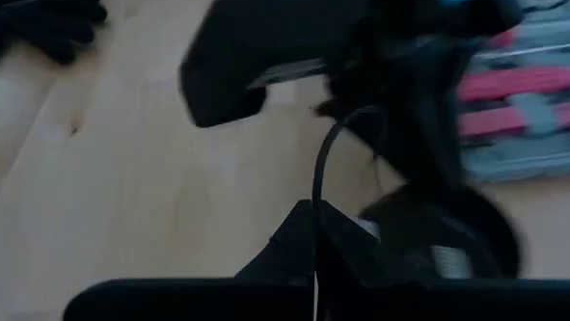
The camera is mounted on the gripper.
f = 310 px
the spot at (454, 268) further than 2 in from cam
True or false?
true
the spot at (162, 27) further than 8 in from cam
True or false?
true
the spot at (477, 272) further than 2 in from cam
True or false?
true
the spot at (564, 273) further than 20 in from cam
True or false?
false
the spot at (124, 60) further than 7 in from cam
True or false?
true
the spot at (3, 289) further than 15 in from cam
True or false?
false
